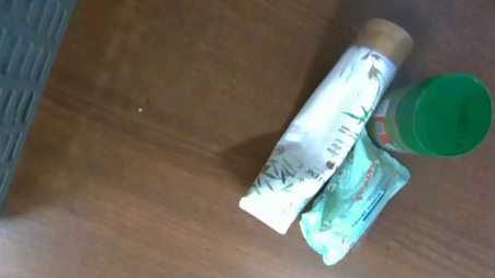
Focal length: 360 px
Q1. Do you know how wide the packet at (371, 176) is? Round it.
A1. 6 cm.

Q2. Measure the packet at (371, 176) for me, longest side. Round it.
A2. 12 cm.

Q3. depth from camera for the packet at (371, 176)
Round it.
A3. 32 cm.

